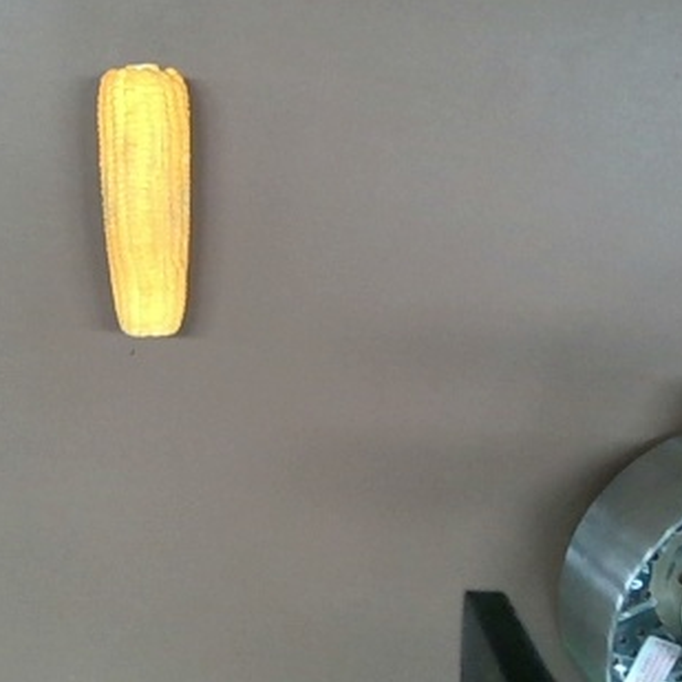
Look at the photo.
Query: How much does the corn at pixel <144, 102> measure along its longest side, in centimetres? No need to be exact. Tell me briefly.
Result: 15 cm, roughly.
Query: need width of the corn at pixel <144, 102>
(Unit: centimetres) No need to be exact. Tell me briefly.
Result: About 5 cm.
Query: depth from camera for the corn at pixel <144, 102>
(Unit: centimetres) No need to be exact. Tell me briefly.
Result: Somewhere near 46 cm.
